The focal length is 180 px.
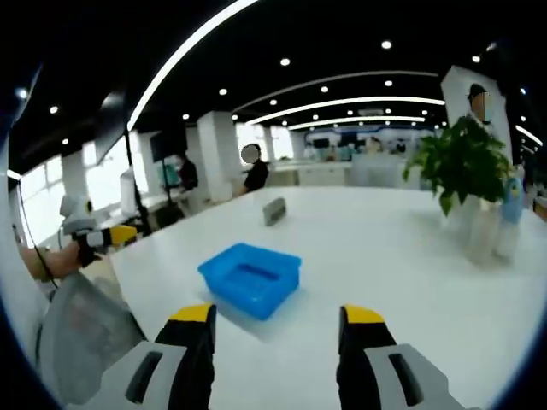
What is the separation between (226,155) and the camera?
12.560ft

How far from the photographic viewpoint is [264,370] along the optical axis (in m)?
0.16

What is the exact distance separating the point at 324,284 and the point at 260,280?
12.4 cm

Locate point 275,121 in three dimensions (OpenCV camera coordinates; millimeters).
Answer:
(-21, -3193, 5407)

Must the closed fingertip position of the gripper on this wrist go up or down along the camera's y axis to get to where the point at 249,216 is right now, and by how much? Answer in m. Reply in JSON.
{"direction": "up", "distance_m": 0.067}

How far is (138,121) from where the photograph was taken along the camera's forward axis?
2754mm

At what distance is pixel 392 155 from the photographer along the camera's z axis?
4.164 feet

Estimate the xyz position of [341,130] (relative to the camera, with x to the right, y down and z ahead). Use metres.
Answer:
(1.954, -2.632, 4.730)

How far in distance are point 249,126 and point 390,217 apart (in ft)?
18.32

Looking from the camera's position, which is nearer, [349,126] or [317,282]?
[317,282]

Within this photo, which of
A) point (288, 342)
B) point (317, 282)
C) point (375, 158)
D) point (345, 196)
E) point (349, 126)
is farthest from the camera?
point (349, 126)

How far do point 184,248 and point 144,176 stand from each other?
13.002ft

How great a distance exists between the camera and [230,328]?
0.23 metres

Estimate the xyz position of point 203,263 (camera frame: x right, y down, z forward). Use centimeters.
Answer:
(-14.4, 9.1, 33.2)

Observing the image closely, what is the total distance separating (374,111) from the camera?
12.732 feet

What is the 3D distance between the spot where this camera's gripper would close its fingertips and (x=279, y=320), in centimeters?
15.1

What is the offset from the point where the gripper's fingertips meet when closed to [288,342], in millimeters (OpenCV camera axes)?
(12, 107, 76)

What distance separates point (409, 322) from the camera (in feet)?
0.58

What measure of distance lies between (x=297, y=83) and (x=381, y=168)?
2945mm

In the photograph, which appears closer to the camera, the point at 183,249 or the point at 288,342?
the point at 288,342

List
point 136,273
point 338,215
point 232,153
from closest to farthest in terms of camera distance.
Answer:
point 136,273 < point 338,215 < point 232,153

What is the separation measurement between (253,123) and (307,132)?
1758 mm

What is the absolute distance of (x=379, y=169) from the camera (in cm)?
134.6

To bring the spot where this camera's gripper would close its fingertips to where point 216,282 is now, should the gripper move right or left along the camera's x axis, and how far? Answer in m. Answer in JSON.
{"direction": "left", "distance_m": 0.106}

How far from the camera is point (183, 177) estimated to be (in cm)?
230.1

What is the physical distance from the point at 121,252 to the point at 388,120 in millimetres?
5843

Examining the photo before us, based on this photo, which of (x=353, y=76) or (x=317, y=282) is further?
(x=353, y=76)
